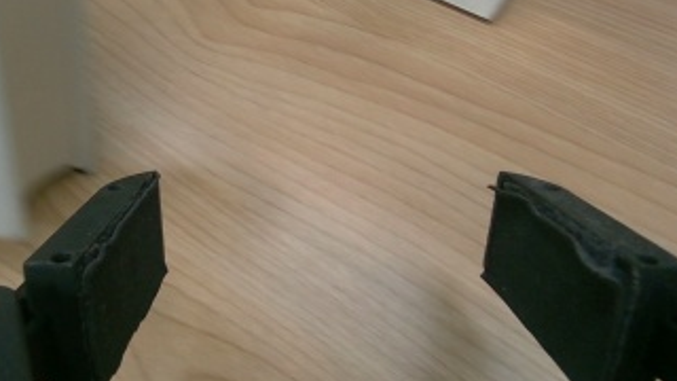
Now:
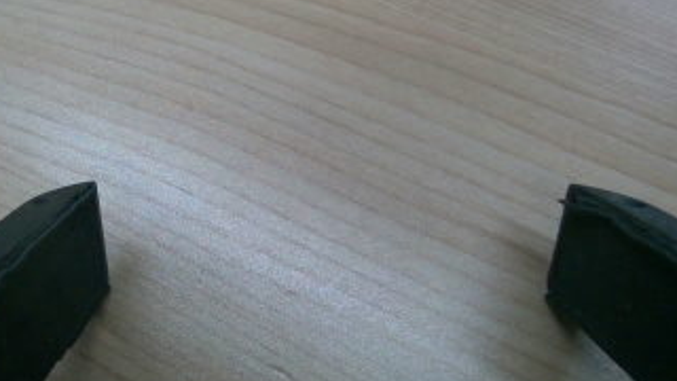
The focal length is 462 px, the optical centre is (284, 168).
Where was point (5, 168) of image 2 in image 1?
[256, 233]
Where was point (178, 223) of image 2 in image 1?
[398, 304]
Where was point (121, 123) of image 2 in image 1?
[349, 209]
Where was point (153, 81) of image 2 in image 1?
[375, 175]
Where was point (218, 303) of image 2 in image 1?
out of view
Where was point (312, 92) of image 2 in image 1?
hidden
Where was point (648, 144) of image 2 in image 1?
out of view
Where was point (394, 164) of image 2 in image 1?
hidden
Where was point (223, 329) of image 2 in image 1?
out of view
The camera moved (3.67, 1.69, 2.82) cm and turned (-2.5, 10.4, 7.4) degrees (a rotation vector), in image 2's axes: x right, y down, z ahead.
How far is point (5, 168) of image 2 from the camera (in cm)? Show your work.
In image 1: (256, 233)
Lens distortion: small
Corrected for the turn = (256, 233) rotated by (2.5, -10.4, -7.4) degrees = (178, 223)
Disparity in x = 178 − 5 = 173 px
Pixels from centre = 178 − 284 = -106 px
Depth = (focal length × move right − pixels from centre × move ahead) ÷ disparity = (462 × 3.67 − (-106) × 2.82) ÷ 173 = (1695.54 − (-298.92)) ÷ 173 = 1994.46 ÷ 173 = 11.5 cm
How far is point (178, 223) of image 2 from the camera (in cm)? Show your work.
In image 1: (398, 304)
Lens distortion: small
Corrected for the turn = (398, 304) rotated by (2.5, -10.4, -7.4) degrees = (326, 269)
Disparity in x = 326 − 178 = 148 px
Pixels from centre = 326 − 284 = 42 px
Depth = (focal length × move right − pixels from centre × move ahead) ÷ disparity = (462 × 3.67 − 42 × 2.82) ÷ 148 = (1695.54 − 118.44) ÷ 148 = 1577.1 ÷ 148 = 10.7 cm
